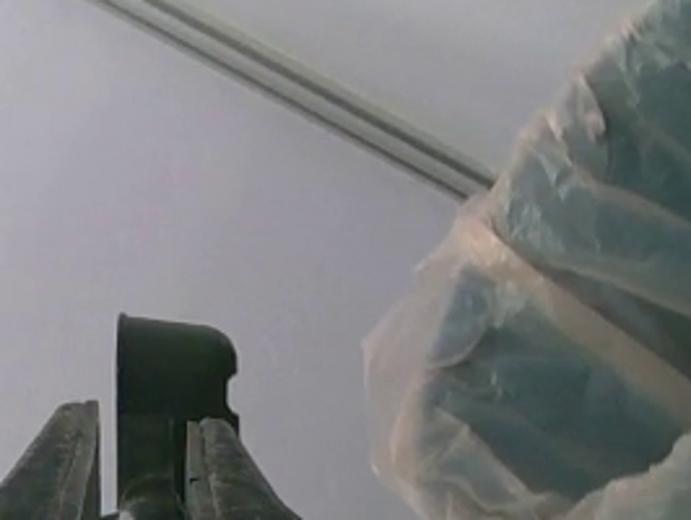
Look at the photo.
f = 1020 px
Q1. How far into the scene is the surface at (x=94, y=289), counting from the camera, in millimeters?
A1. 818 mm

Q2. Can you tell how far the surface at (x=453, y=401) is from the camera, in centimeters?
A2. 44.4 cm

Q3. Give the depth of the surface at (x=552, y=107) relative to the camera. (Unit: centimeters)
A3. 46.4 cm

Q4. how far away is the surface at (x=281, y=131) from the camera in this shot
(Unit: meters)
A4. 0.915 m

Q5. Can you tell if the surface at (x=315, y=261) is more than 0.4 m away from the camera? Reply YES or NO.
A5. YES

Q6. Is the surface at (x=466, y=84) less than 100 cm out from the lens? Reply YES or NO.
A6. YES

